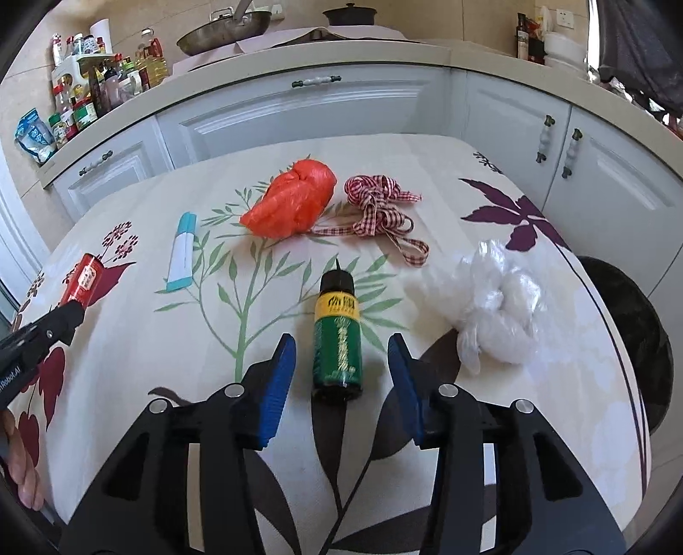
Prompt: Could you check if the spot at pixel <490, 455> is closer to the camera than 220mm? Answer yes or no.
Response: Yes

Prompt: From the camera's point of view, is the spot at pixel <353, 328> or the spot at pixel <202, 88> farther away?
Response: The spot at pixel <202, 88>

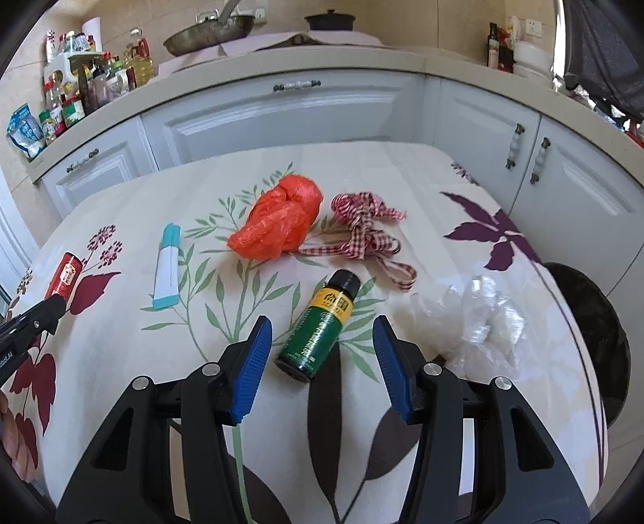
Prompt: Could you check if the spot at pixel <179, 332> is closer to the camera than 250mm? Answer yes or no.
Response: Yes

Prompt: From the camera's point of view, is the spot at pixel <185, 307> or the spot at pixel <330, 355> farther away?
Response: The spot at pixel <185, 307>

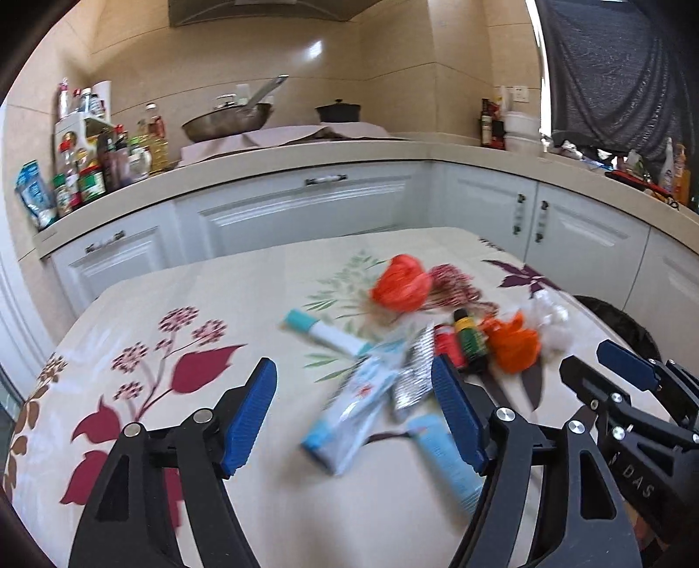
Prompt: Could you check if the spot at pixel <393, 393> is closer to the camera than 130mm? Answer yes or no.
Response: No

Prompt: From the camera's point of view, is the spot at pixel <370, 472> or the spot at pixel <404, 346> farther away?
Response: The spot at pixel <404, 346>

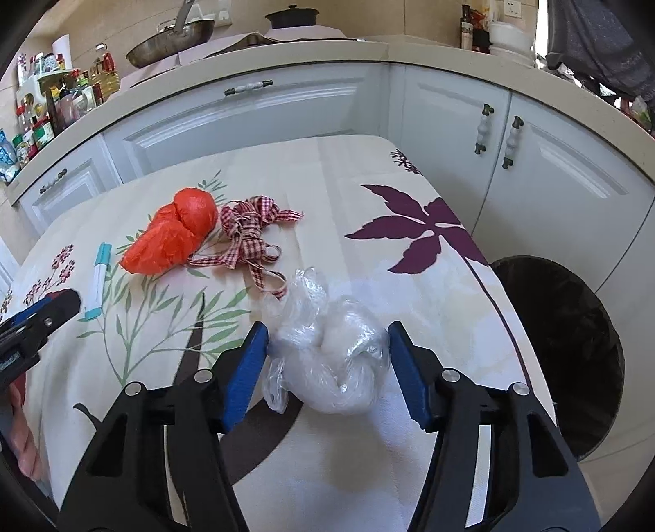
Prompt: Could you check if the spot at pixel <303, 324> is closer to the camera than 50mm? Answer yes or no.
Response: No

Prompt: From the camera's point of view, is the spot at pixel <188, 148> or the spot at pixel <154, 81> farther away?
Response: The spot at pixel <188, 148>

